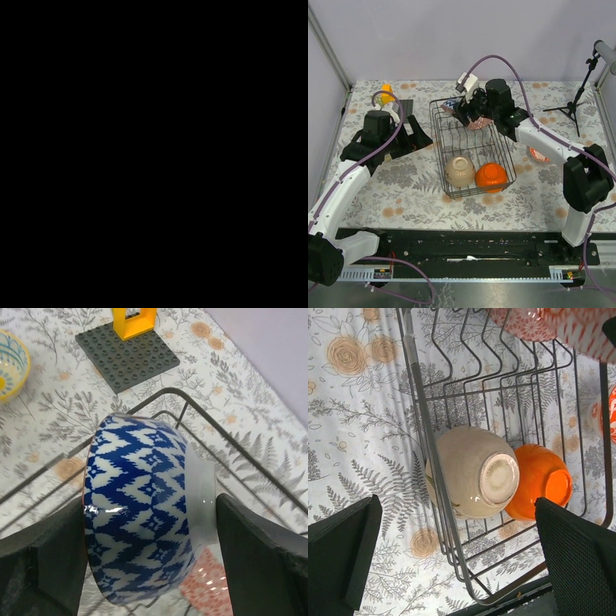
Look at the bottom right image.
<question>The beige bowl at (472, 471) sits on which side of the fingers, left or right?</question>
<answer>right</answer>
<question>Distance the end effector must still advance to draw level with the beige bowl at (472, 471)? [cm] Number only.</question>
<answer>9.8</answer>
